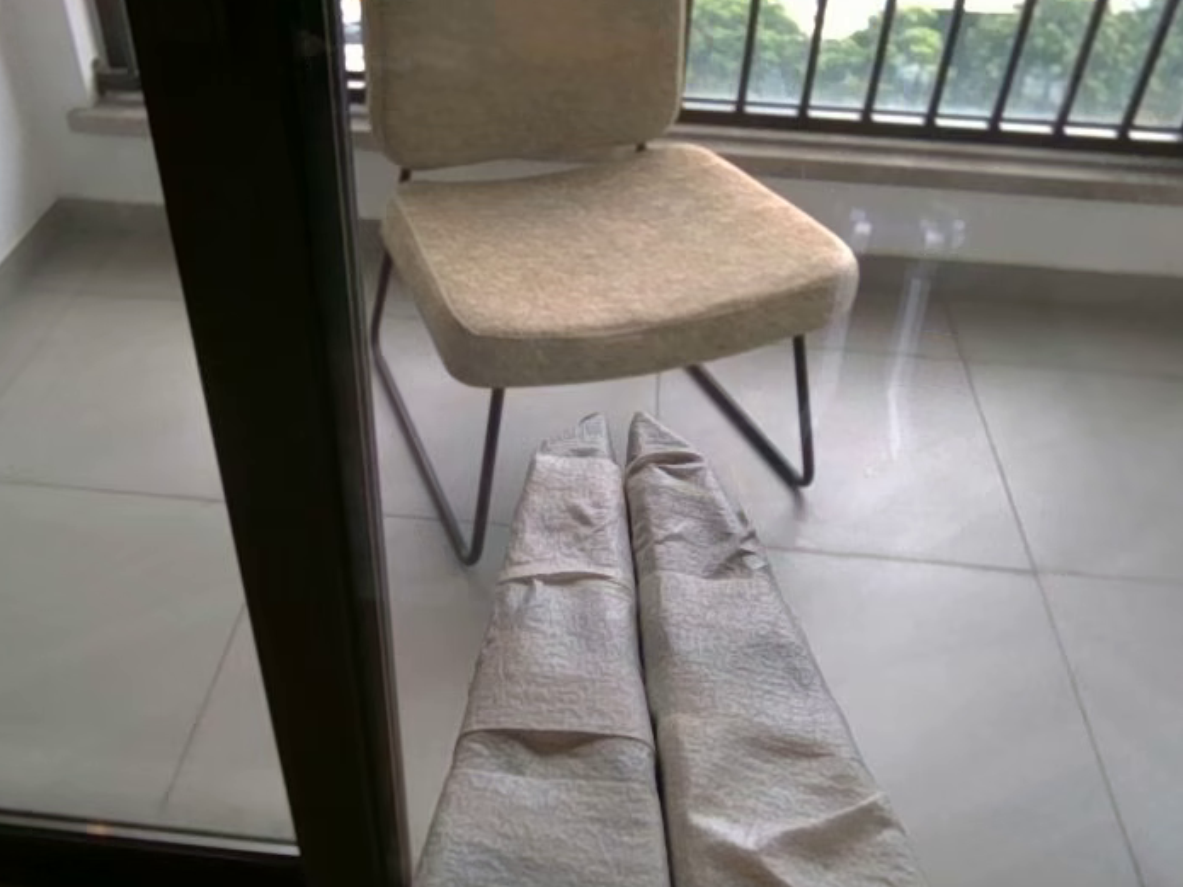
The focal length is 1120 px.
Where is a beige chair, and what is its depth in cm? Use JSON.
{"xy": [593, 198], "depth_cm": 177.4}
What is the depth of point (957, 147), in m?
2.172
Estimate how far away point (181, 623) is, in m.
1.618
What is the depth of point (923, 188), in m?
2.174
